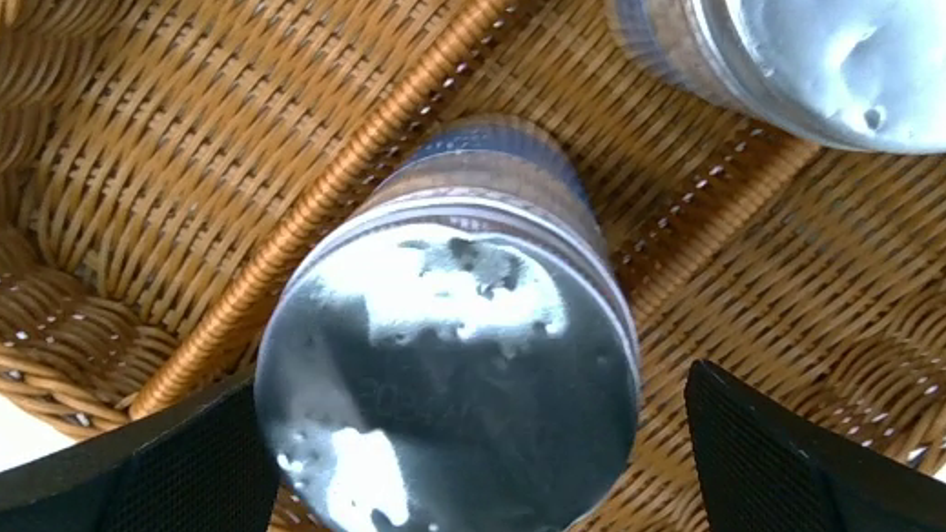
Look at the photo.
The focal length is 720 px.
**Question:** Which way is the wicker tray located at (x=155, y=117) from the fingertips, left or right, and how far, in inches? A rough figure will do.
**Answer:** 5 in to the left.

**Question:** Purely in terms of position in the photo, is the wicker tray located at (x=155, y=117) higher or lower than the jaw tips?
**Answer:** Higher.

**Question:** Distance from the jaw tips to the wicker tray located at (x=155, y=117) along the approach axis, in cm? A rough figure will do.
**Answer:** 11 cm.

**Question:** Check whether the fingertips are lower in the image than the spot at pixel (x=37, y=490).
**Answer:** No.

